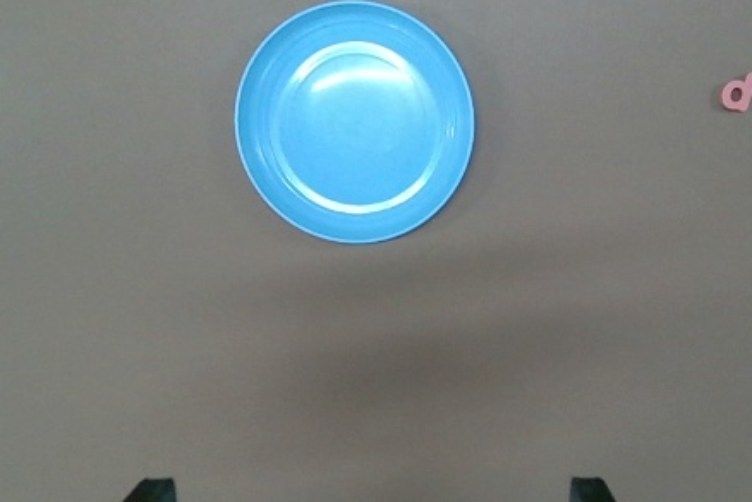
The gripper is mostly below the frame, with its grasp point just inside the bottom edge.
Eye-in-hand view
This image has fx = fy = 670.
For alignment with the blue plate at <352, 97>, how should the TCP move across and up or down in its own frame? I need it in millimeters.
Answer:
left: 45 and up: 148
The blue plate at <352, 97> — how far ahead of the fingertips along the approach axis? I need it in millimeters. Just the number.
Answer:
413
